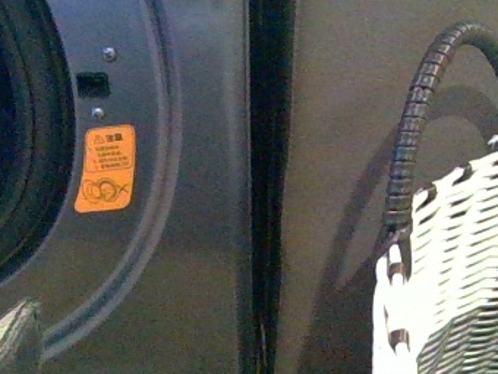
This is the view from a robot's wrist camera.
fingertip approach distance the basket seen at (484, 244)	20.5 centimeters
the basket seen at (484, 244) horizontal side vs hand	right
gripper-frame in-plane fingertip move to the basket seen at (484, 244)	14.9 centimeters right; 13.8 centimeters down
